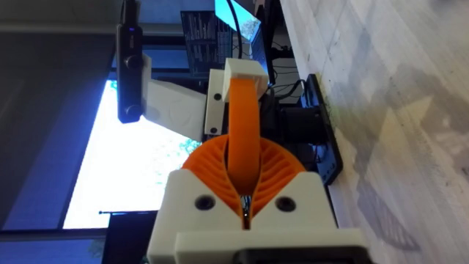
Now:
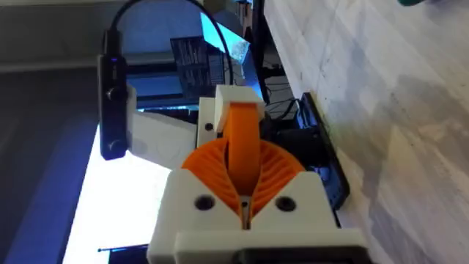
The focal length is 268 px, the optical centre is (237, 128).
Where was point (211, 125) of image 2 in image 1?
[219, 95]
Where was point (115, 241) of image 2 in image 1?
[115, 206]
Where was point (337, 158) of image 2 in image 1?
[334, 138]
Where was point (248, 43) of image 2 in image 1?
[259, 22]
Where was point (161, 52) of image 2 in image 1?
[170, 24]
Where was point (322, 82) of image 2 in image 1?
[328, 64]
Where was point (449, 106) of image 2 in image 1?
[438, 91]
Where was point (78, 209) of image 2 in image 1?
[82, 170]
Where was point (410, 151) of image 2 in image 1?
[399, 131]
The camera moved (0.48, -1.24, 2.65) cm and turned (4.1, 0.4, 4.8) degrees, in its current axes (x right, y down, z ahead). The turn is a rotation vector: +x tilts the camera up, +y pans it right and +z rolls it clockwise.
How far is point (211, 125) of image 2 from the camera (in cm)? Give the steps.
Match in image 1: (219, 95)
Lens distortion: small
With the camera's turn undone = (219, 95) rotated by (-4.1, -0.4, -4.8) degrees = (215, 116)
Parallax in y = 116 − 125 = -9 px, too small to triangulate
Estimated depth ≈ 27.3 cm
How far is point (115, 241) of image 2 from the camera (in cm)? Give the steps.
Match in image 1: (115, 206)
Lens distortion: small
With the camera's turn undone = (115, 206) rotated by (-4.1, -0.4, -4.8) degrees = (118, 238)
Parallax in x = 118 − 115 = 3 px, too small to triangulate
Estimated depth ≈ 201.1 cm
